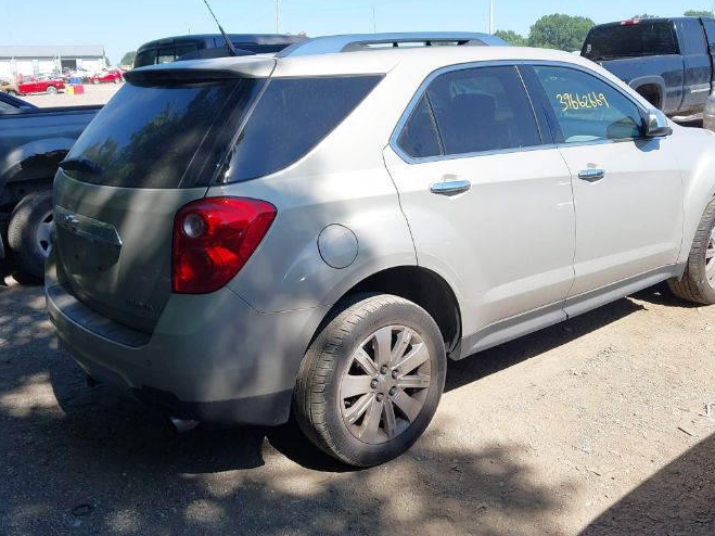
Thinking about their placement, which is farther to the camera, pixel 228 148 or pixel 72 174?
pixel 72 174

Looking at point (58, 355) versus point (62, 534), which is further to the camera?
point (58, 355)

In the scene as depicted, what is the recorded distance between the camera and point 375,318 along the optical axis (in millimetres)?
3204

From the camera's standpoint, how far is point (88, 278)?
335cm

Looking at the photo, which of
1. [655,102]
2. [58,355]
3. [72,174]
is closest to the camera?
[72,174]

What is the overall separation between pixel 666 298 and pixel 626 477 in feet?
8.38

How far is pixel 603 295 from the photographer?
4.44 m

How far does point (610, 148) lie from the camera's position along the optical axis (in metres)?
4.32

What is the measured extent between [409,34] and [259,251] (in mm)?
1627

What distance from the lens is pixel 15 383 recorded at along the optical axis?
435 cm

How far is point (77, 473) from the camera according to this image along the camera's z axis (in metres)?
3.39

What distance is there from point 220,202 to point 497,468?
170 centimetres

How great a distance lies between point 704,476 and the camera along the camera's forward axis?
330 cm

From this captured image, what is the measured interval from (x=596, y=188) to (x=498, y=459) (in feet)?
5.29

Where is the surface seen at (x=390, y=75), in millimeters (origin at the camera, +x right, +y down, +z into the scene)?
(147, -875, 3445)

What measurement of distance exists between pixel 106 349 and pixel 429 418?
1.48 meters

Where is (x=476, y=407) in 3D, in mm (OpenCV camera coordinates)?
(621, 726, 3978)

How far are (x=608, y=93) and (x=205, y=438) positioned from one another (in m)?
3.02

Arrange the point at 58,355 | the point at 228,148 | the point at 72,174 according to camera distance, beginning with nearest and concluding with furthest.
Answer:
the point at 228,148 → the point at 72,174 → the point at 58,355

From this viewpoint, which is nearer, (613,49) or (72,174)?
(72,174)

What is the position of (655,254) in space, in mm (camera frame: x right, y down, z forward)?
(1814, -83, 4661)

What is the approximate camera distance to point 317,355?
3108 millimetres

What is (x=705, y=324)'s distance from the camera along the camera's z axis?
5.01m
